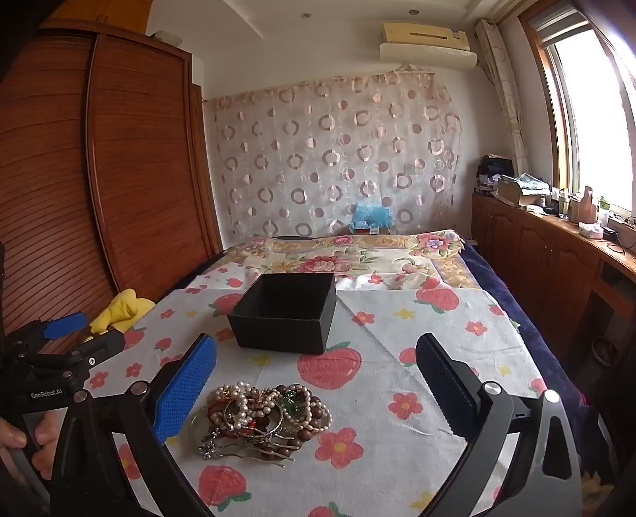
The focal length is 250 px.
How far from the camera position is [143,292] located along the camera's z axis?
894mm

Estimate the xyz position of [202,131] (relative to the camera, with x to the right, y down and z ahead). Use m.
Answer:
(-1.121, -1.348, 1.951)

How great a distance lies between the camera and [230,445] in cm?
18.6

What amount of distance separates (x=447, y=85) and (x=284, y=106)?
1503 mm

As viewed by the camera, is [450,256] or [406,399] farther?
[450,256]

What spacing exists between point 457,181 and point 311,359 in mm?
2176

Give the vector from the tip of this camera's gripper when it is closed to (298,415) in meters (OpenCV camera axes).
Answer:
(-0.019, 0.112, 0.086)

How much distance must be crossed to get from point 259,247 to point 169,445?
1374 mm

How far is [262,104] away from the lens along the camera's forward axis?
6.048 ft

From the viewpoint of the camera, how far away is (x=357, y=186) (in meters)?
2.065

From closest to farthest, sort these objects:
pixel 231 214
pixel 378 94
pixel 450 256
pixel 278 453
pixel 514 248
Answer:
pixel 278 453 → pixel 450 256 → pixel 514 248 → pixel 378 94 → pixel 231 214

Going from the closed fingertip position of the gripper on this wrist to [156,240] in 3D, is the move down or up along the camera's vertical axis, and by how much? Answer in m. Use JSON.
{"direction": "up", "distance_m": 0.169}

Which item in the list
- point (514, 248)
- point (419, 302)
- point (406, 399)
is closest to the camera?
point (406, 399)

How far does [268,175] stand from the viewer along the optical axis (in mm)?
2117

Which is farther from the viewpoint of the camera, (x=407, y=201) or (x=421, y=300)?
(x=407, y=201)

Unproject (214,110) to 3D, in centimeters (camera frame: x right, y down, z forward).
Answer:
(-101.2, -155.4, 190.4)

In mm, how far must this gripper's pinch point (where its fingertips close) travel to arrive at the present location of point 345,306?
279

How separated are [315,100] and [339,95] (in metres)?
0.215

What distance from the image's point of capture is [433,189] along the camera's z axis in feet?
6.210

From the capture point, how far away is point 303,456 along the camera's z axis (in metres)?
0.177

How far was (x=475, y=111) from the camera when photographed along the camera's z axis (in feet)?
5.001

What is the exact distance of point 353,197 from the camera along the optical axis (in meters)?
2.105

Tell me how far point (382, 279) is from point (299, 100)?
5.770 feet

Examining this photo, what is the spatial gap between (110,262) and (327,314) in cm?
92.1

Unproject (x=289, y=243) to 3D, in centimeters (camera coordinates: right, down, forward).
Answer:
(-17.6, -15.9, 155.8)

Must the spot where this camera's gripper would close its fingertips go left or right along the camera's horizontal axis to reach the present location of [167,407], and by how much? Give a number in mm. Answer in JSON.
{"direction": "left", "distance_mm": 52}

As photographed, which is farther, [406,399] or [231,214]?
[231,214]
